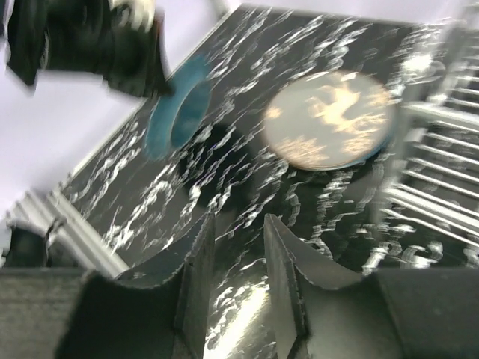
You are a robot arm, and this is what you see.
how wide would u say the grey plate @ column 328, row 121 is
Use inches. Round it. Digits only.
8
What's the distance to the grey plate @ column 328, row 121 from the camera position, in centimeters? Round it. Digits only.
50
